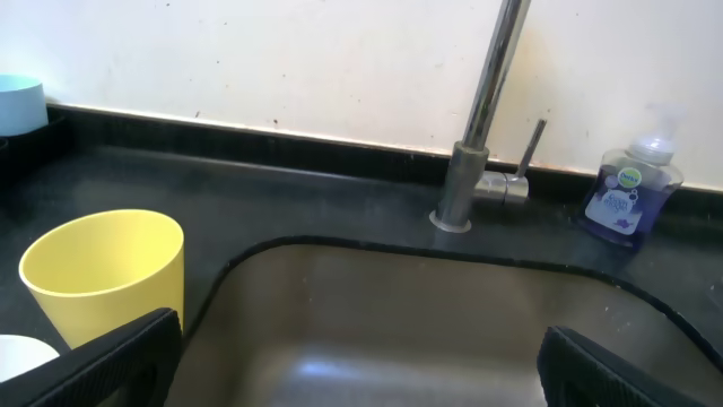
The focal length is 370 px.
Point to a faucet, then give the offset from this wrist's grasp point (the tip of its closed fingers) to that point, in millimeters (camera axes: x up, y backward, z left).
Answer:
(486, 113), offset (123, -252, -119)

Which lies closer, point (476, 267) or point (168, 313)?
point (168, 313)

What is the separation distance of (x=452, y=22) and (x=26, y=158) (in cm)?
48.6

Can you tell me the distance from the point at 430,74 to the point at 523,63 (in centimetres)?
10.7

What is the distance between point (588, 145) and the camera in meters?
0.472

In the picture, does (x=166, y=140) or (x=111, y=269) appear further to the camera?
(x=166, y=140)

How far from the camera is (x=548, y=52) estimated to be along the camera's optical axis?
1.372ft

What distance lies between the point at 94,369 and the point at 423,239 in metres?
0.336

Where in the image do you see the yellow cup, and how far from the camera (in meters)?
(104, 277), 0.232 meters

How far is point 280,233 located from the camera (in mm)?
362

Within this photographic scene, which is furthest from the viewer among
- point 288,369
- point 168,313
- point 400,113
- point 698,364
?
point 400,113

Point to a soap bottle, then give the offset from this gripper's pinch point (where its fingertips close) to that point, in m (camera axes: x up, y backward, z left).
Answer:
(633, 185), offset (0.058, -0.303, -0.298)

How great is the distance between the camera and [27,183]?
1.272 feet

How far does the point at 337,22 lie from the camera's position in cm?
40.4

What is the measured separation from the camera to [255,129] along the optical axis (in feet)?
1.511

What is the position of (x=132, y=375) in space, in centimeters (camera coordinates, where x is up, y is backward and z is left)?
(-3.6, -7.7, 4.8)

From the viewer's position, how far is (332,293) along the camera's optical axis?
394mm

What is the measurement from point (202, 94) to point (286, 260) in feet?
0.777

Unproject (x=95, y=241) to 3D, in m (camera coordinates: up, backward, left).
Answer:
(-0.021, -0.226, 0.163)

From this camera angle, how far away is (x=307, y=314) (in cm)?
40.3
